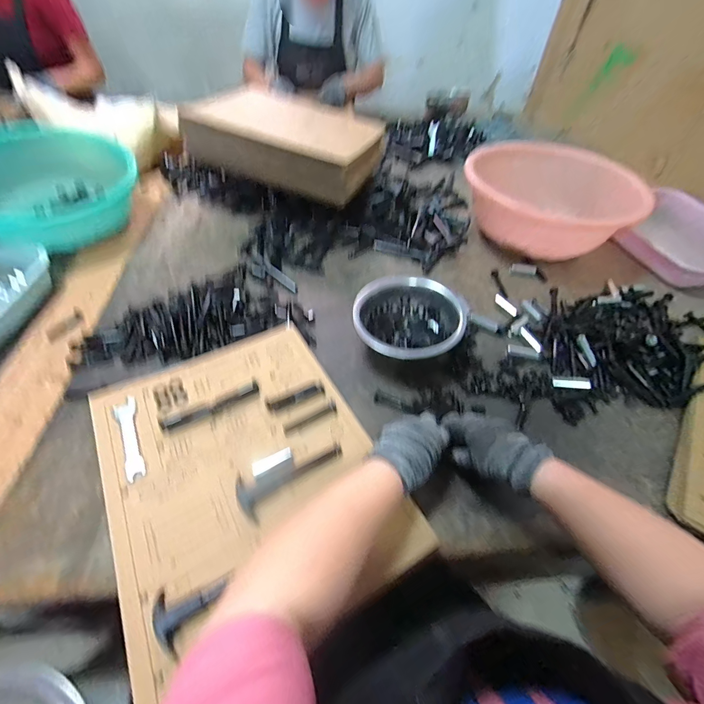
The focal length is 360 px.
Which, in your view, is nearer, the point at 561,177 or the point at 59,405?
the point at 59,405

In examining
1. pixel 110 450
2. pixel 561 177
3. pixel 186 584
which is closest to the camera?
pixel 186 584

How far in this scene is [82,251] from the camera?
0.720 metres

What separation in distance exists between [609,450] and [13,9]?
2.299 metres

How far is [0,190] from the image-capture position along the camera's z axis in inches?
29.57

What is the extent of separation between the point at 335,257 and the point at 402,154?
0.598 meters

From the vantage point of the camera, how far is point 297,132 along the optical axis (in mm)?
808

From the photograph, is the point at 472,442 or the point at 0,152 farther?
the point at 0,152

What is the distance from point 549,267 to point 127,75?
2.653 metres

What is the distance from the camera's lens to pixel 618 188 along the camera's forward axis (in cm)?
81.9

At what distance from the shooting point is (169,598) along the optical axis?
0.347m

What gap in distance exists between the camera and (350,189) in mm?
765

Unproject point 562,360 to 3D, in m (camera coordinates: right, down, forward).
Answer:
(0.353, 0.014, 0.596)

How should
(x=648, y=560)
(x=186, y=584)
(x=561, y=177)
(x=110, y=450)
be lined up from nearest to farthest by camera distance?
(x=648, y=560), (x=186, y=584), (x=110, y=450), (x=561, y=177)

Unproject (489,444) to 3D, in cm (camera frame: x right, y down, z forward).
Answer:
(15.6, 10.5, 40.2)

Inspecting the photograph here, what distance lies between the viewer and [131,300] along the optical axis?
2.107 ft

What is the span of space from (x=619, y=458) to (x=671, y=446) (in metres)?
0.078

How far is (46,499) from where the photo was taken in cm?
42.8

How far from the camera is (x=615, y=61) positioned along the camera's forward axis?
1204 mm

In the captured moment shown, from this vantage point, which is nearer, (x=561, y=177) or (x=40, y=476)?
(x=40, y=476)

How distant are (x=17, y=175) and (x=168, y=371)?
660 millimetres

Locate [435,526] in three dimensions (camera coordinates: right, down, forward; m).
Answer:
(0.102, 0.214, 0.435)

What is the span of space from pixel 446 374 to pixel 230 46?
2492 millimetres
